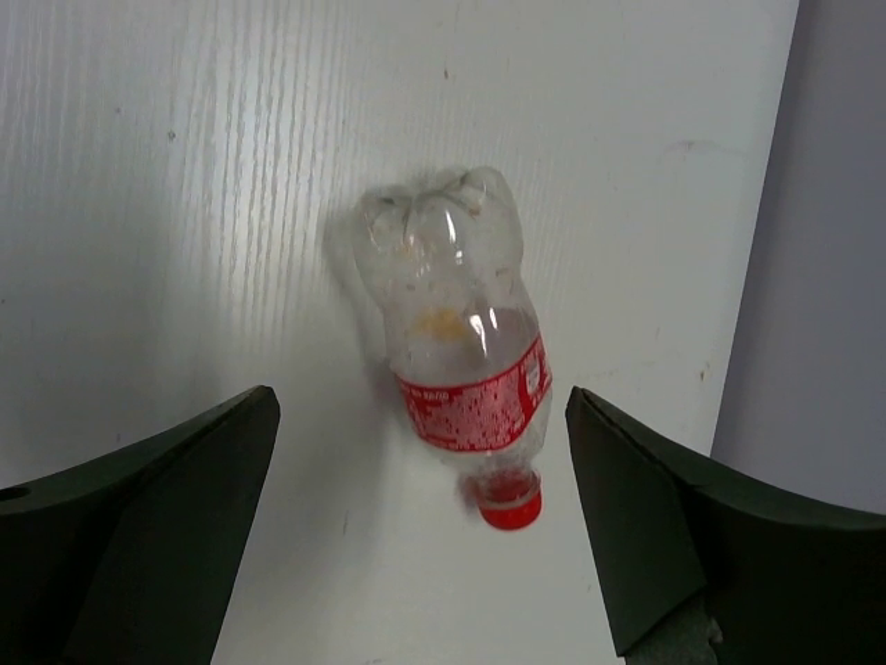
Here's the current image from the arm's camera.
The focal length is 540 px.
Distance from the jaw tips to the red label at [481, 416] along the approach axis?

Estimated 0.8 in.

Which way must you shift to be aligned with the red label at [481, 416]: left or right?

That's right.

